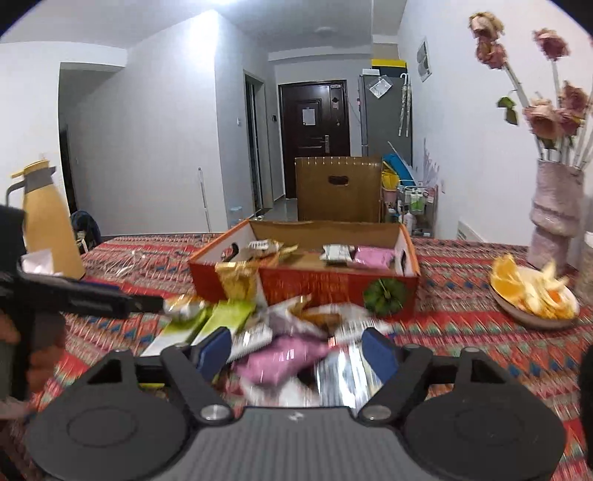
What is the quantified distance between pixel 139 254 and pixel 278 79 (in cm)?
456.6

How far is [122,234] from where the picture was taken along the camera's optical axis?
10.695 feet

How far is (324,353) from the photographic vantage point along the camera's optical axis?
0.256 metres

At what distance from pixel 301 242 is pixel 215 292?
0.229m

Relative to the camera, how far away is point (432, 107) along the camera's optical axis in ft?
5.316

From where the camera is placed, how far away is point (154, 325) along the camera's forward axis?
0.357 meters

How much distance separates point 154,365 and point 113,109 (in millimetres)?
3931

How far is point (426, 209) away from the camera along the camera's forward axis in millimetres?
1828

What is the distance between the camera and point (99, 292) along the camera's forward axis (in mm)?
177

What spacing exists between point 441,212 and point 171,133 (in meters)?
2.741

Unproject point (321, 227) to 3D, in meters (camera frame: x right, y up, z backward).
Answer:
(0.047, 0.079, -0.543)

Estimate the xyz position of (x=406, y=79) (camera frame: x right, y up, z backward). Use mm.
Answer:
(1132, 1970, -2228)

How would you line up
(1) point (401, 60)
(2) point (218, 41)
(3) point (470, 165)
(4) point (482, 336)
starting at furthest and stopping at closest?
1. (1) point (401, 60)
2. (2) point (218, 41)
3. (3) point (470, 165)
4. (4) point (482, 336)

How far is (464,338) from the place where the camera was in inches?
11.44

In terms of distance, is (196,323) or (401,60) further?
(401,60)

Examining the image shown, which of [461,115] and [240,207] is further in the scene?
[240,207]

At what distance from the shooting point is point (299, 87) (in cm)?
392.0

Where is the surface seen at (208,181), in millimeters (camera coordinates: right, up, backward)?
(-941, 901, -2705)

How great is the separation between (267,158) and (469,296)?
4067 mm

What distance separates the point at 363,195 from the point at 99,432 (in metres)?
1.199

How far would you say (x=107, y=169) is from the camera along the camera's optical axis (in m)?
2.885

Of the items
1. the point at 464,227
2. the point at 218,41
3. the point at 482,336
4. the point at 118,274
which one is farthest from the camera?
the point at 218,41

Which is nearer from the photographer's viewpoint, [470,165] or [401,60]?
[470,165]
